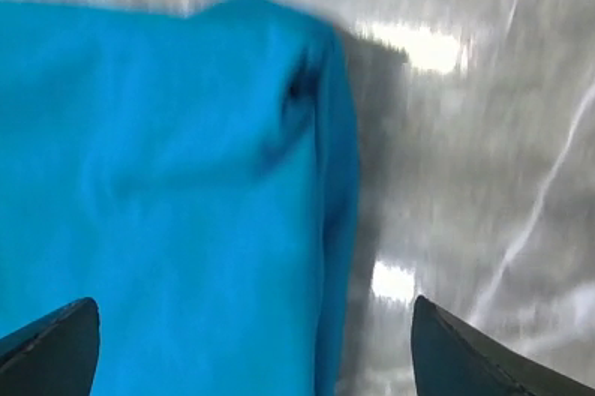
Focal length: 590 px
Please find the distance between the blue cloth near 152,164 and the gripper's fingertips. 9.0 centimetres
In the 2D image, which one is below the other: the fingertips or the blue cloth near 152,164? the fingertips
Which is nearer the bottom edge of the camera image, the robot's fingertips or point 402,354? point 402,354
